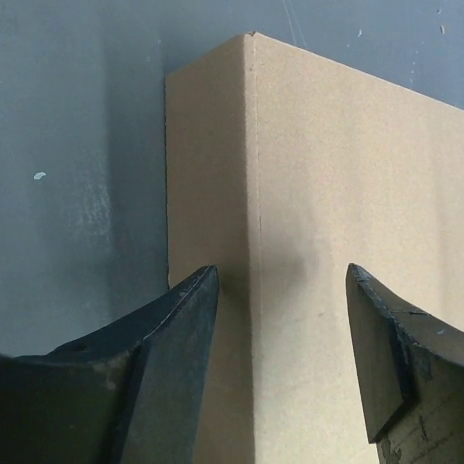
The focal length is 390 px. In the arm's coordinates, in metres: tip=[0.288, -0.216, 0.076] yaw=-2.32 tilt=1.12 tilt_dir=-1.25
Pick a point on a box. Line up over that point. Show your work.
Box: at (311, 166)
Going straight down, the gripper lands at: (280, 274)
Offset right in the image ≈ 0.015 m
Offset up in the image ≈ 0.043 m
Image right, in the arm's axes = (cos(yaw), sin(yaw)) = (cos(-2.32), sin(-2.32)) = (-0.681, -0.732)
Image up, in the arm's axes = (-sin(yaw), cos(yaw)) = (0.732, -0.681)
Move = offset right × image right + offset up × image up = 0.015 × (-0.681, -0.732) + 0.043 × (0.732, -0.681) = (0.021, -0.040) m
Target = tip + move = (0.288, -0.216) + (0.021, -0.040) = (0.309, -0.256) m
Length of the move = √(0.021² + (-0.040)²) = 0.045 m
Lined up already (within 0.02 m)? 0.045 ≥ 0.02, so no
